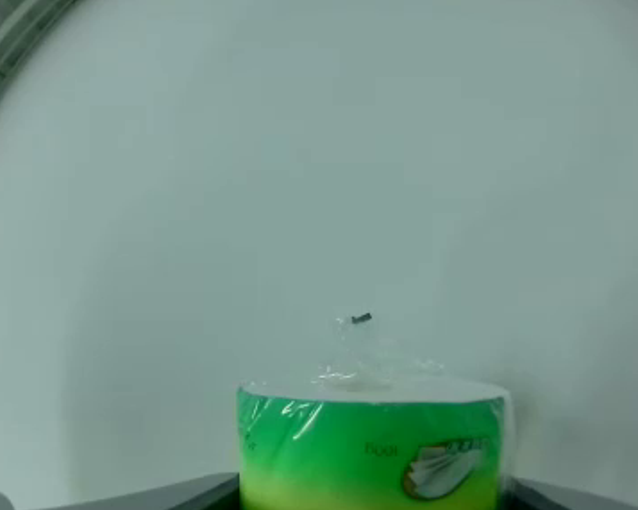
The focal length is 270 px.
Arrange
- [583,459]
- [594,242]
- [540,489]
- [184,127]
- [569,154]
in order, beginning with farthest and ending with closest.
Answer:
[184,127] > [569,154] > [594,242] > [583,459] > [540,489]

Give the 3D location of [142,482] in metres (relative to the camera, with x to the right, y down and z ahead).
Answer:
(-0.164, 0.174, 0.162)

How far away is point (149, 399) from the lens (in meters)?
0.182

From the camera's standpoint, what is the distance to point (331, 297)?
0.178 m

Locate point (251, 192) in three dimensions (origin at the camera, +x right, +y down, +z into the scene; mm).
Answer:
(-52, -48, 215)

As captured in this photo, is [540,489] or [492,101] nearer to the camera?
[540,489]

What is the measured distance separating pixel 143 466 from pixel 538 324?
0.331m

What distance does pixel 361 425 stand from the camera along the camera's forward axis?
0.184 feet

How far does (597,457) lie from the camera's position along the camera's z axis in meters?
0.097

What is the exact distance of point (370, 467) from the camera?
50 mm

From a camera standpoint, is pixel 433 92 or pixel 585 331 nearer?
pixel 585 331

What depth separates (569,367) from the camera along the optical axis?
0.420 ft

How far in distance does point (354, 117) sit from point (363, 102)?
0.018 meters

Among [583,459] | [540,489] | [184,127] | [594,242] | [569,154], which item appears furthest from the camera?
[184,127]

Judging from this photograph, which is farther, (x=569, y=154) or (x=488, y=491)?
(x=569, y=154)

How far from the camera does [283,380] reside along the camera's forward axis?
16.7 cm

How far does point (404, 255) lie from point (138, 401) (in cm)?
23.5

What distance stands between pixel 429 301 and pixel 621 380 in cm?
17.6

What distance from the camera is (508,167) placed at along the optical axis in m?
0.184

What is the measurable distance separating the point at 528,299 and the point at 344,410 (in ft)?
0.544

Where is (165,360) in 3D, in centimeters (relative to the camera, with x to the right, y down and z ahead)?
(-12.1, 7.3, 18.9)

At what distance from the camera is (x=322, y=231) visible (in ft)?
0.634

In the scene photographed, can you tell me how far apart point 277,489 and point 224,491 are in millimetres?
26
